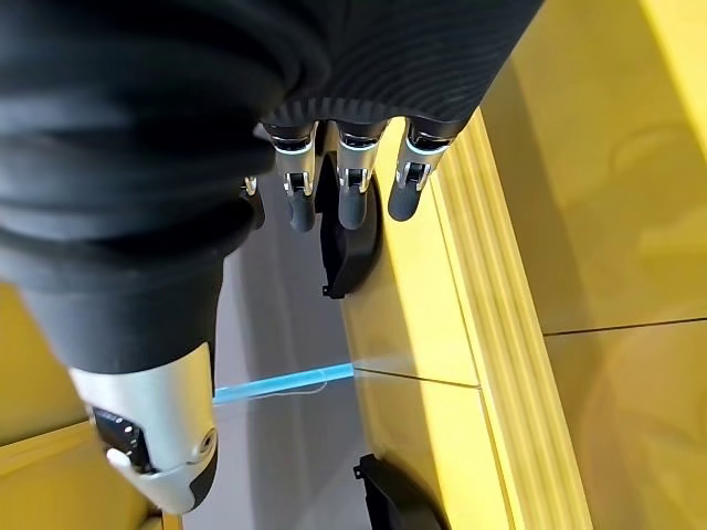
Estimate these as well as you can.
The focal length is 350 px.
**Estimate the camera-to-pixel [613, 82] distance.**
About 39.1 centimetres.

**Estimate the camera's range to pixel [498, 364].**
Pixel [498, 364] sits about 20.4 centimetres away.

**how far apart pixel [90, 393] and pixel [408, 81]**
Around 9.3 centimetres.

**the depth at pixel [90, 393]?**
Approximately 6.9 centimetres.

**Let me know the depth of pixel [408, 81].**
Depth: 7.8 centimetres.

